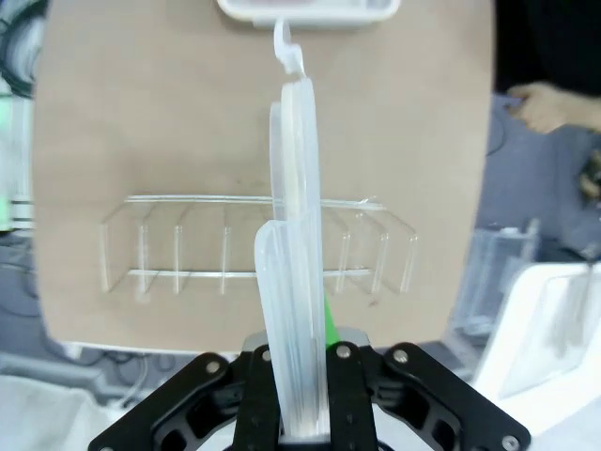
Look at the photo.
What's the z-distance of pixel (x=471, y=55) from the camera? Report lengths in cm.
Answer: approx. 39 cm
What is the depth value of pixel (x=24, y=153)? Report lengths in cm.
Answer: approx. 42 cm
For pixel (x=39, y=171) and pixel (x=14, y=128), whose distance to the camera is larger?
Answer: pixel (x=14, y=128)
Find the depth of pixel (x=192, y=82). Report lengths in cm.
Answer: approx. 33 cm
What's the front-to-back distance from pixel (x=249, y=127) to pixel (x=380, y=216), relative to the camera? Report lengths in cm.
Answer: approx. 6 cm
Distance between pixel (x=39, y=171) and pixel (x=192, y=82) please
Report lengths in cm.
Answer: approx. 21 cm
